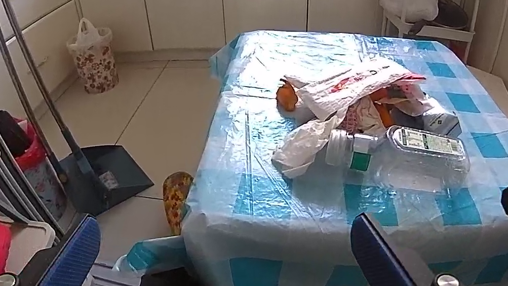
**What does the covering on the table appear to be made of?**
The covering appears to be made of thin plastic.

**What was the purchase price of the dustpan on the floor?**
The photo cannot show that.

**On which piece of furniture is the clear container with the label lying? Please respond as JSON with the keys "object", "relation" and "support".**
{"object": "clear container", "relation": "on", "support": "table"}

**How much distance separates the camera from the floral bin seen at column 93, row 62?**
Roughly 127.8 cm

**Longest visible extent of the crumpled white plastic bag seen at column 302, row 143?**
Roughly 7.5 cm

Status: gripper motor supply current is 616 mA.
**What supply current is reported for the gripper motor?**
The reported gripper motor supply current is 616 mA.

